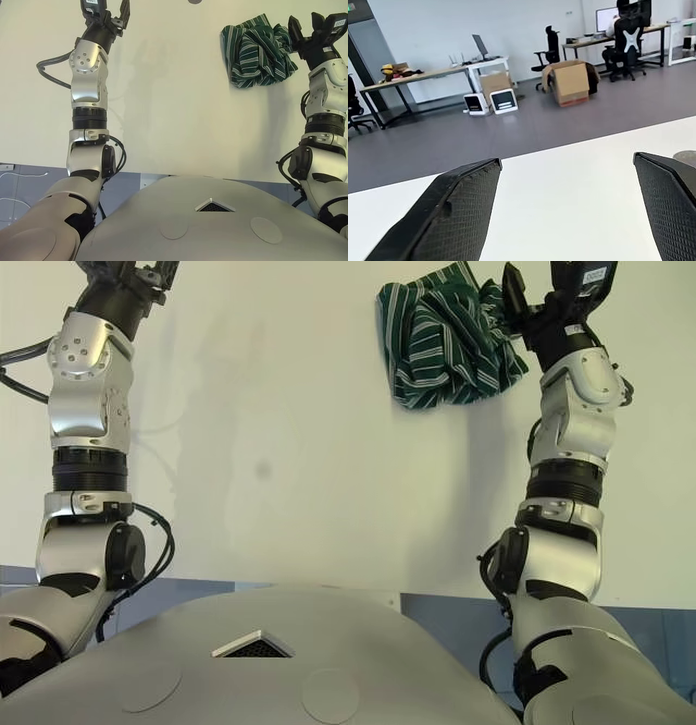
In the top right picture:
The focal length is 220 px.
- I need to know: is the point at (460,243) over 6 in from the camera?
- no
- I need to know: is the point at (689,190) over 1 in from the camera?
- yes
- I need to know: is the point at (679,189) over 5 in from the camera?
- no
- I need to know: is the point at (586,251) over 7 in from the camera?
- yes
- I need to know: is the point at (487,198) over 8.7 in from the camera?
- no
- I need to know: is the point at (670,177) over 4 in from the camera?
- no
